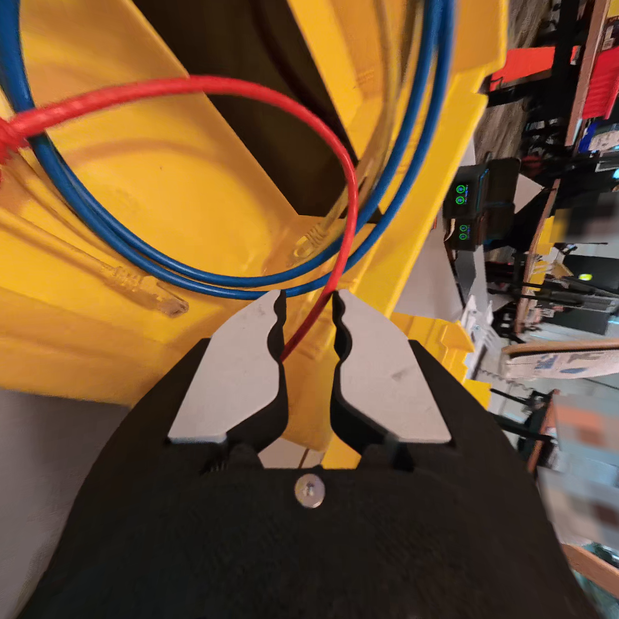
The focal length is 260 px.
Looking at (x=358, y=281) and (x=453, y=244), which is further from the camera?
(x=453, y=244)

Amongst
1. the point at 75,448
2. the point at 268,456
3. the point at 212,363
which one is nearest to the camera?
the point at 212,363

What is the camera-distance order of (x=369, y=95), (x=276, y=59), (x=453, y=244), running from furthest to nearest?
(x=453, y=244) → (x=369, y=95) → (x=276, y=59)

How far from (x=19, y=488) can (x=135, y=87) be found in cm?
18.9

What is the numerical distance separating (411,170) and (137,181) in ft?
0.437

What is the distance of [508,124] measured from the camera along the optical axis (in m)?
3.219

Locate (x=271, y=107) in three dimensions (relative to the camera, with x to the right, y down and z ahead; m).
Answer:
(-0.018, -0.098, 0.126)

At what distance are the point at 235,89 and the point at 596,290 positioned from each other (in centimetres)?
209.9

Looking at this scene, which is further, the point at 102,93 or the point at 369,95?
the point at 369,95

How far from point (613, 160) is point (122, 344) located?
4333mm

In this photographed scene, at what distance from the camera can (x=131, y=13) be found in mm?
112

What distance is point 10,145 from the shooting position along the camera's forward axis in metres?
0.080

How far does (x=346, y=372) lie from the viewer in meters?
0.081

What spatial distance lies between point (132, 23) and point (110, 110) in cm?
3.8

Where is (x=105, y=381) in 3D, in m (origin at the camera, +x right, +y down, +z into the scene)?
(-0.079, 0.028, 0.100)

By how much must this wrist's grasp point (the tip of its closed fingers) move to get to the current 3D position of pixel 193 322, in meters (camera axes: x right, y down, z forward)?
(-0.075, 0.016, 0.023)

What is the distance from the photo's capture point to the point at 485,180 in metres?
0.409

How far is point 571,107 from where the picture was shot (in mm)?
1330

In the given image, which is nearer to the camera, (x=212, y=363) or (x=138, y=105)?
(x=212, y=363)

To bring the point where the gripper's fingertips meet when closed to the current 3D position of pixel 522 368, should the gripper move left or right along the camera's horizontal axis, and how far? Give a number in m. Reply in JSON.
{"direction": "right", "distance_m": 0.602}

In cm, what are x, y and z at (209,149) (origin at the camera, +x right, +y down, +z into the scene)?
(-5.7, -9.2, 15.0)

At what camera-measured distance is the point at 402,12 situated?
0.102m

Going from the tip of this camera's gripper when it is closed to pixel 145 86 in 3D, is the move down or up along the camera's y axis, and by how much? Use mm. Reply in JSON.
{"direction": "up", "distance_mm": 73}

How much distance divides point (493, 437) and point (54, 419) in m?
0.188

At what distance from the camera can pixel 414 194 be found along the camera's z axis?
16.6 centimetres

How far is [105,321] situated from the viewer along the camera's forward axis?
13.4cm

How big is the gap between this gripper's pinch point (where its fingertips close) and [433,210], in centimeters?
9.2
